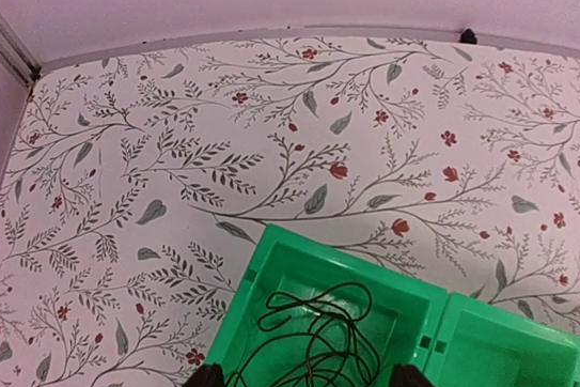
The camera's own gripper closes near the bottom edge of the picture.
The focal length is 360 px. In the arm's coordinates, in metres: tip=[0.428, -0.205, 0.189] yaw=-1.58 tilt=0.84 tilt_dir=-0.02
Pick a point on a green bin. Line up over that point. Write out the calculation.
Green bin: pixel (504, 368)
Where the gripper would land: (305, 357)
Gap right in the image ≈ 0.167 m
Gap up in the image ≈ -0.023 m
Image right, in the arm's axes = (cos(yaw), sin(yaw)) = (cos(-1.58), sin(-1.58)) = (-0.009, -1.000)
Image up, in the arm's axes = (-sin(yaw), cos(yaw)) = (1.000, -0.009)
Move = gap right * image right + gap up * image up = 0.167 * (-0.009, -1.000) + (-0.023) * (1.000, -0.009) = (-0.025, -0.167) m
Target = tip + move = (0.428, -0.205) + (-0.025, -0.167) = (0.403, -0.372) m
Distance to move = sqrt((-0.025)^2 + (-0.167)^2) = 0.169 m
Already lined up (within 0.02 m)? 0.169 >= 0.02, so no
